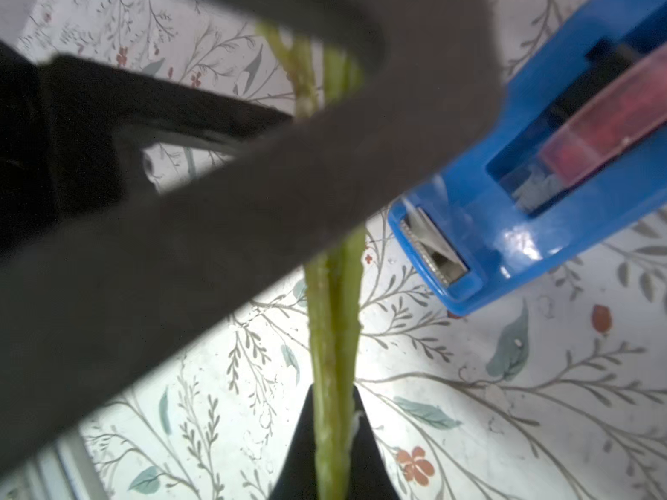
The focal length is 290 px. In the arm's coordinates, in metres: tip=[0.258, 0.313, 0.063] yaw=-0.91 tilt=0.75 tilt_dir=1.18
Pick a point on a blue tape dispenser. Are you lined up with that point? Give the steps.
Blue tape dispenser: at (623, 122)
Where the gripper would land if lowered vertically: (377, 367)
Error right in the image ~ 0.079 m
Error up in the image ~ 0.072 m
Image right, in the arm's axes = (cos(yaw), sin(yaw)) = (cos(-0.91), sin(-0.91)) = (0.614, -0.790)
Image up, in the arm's axes = (-sin(yaw), cos(yaw)) = (0.790, 0.614)
Move = error right * image right + error up * image up = 0.079 * (0.614, -0.790) + 0.072 * (0.790, 0.614) = (0.105, -0.018) m
Target = tip + move = (0.258, 0.313) + (0.105, -0.018) = (0.363, 0.295) m
Length of the move = sqrt(0.105**2 + (-0.018)**2) = 0.107 m
Lined up (within 0.02 m)? 0.107 >= 0.02, so no
